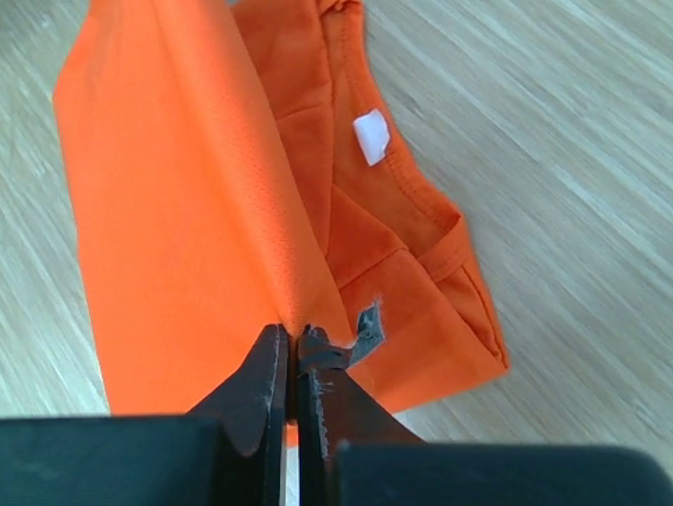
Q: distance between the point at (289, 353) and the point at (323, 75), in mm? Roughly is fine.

197 millimeters

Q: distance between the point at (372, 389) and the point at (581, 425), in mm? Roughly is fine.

89 millimeters

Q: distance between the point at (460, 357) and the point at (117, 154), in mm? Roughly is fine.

189 millimeters

